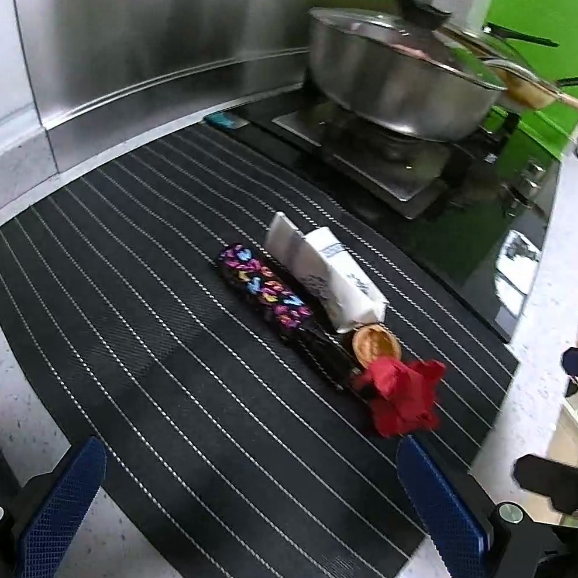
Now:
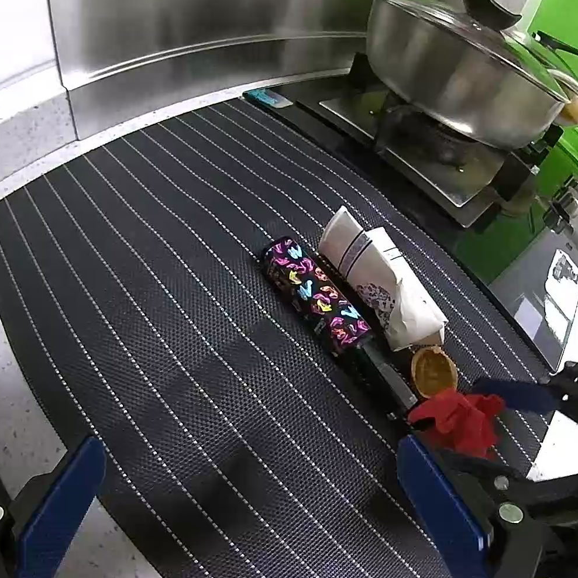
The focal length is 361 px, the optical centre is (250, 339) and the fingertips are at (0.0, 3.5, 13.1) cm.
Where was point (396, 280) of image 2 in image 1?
[328, 269]
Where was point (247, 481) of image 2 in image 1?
[226, 461]
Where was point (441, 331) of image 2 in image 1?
[377, 310]
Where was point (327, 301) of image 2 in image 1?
[272, 293]
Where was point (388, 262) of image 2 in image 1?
[323, 255]
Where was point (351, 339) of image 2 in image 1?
[295, 322]
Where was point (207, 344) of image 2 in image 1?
[176, 339]
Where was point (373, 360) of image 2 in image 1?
[317, 340]
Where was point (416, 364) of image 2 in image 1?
[360, 341]
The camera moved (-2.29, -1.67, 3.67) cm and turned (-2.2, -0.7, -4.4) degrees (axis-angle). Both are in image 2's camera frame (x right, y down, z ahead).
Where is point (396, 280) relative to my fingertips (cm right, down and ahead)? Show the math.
Same point in image 1: (328, 269)
Lens distortion: too large to triangulate
Depth ≈ 18.2 cm
Right of the camera ≈ 7.8 cm
Down from the camera ≈ -3.2 cm
From the fingertips = (right, down, depth) - fingertips = (7.8, -3.2, 18.2) - (0.0, 3.5, 13.1) = (7.8, -6.7, 5.1) cm
Would closing now pinch that exact spot? no
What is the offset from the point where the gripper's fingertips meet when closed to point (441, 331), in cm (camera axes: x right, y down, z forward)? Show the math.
Same point in image 1: (377, 310)
Lens distortion: too large to triangulate
Depth ≈ 19.5 cm
Right of the camera ≈ 11.4 cm
Down from the camera ≈ -0.5 cm
From the fingertips = (right, down, depth) - fingertips = (11.4, -0.5, 19.5) - (0.0, 3.5, 13.1) = (11.4, -4.0, 6.4) cm
Would closing now pinch that exact spot? no
